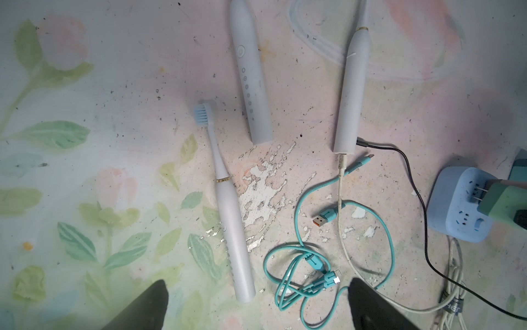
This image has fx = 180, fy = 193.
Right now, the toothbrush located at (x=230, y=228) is 109 mm from the gripper tips.
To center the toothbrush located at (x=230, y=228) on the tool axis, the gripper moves 29 mm left and 50 mm down.
